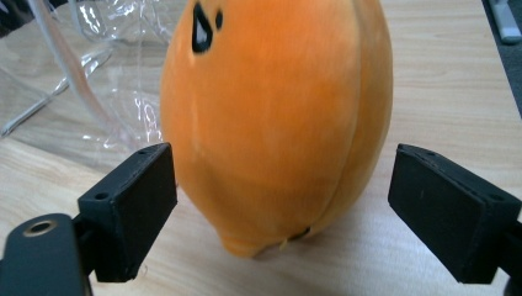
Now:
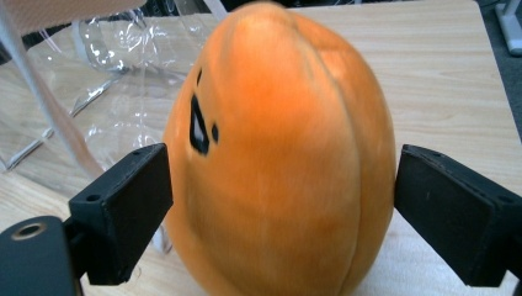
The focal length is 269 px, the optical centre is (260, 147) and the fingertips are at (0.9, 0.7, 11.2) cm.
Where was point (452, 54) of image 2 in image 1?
[446, 19]
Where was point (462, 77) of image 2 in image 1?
[456, 38]
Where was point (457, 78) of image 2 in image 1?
[451, 39]
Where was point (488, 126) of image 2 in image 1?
[480, 79]
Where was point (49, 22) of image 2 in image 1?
out of view
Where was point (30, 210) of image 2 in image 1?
[27, 171]
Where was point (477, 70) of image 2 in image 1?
[470, 32]
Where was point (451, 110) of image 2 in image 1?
[445, 67]
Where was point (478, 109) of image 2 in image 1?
[471, 65]
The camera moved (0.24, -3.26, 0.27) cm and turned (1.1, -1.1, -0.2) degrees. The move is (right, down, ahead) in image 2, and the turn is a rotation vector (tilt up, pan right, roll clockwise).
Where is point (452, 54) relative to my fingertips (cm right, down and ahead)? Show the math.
In image 1: (446, 19)
Lens distortion: small
With the camera's turn undone = (446, 19) rotated by (-1.1, 1.1, 0.2) degrees = (452, 24)
Shift in y = 24 − 54 = -30 px
Pixels from centre = 24 − 147 = -123 px
Depth = (focal length × move down − pixels from centre × move ahead) ÷ shift = (269 × (-3.26) − (-123) × 0.27) ÷ (-30) = (-876.94 − (-33.21)) ÷ (-30) = -843.73 ÷ (-30) = 28.1 cm
Right of the camera ≈ 20.3 cm
Down from the camera ≈ -9.8 cm
Offset = (right, down, depth) − fingertips = (20.3, -9.8, 28.1) − (0.9, 0.7, 11.2) = (19.4, -10.5, 16.9) cm
Would closing now pinch that exact spot? no
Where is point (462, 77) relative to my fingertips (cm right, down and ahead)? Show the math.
In image 1: (456, 38)
Lens distortion: small
With the camera's turn undone = (456, 38) rotated by (-1.1, 1.1, 0.2) degrees = (463, 43)
Shift in y = 43 − 77 = -34 px
Pixels from centre = 43 − 147 = -104 px
Depth = (focal length × move down − pixels from centre × move ahead) ÷ shift = (269 × (-3.26) − (-104) × 0.27) ÷ (-34) = (-876.94 − (-28.08)) ÷ (-34) = -848.86 ÷ (-34) = 25.0 cm
Right of the camera ≈ 19.0 cm
Down from the camera ≈ -6.7 cm
Offset = (right, down, depth) − fingertips = (19.0, -6.7, 25.0) − (0.9, 0.7, 11.2) = (18.1, -7.4, 13.8) cm
Would closing now pinch that exact spot? no
